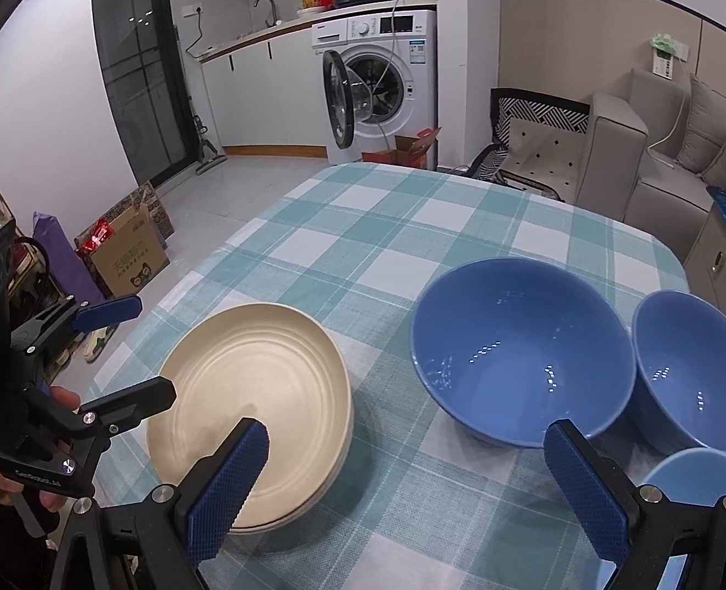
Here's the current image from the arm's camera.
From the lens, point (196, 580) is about 3.9 centimeters away.
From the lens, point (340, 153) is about 168.4 centimeters away.
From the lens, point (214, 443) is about 25.7 centimeters away.
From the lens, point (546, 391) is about 23.7 centimeters away.
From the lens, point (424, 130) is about 124.9 centimeters away.
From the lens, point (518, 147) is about 162.7 centimeters away.
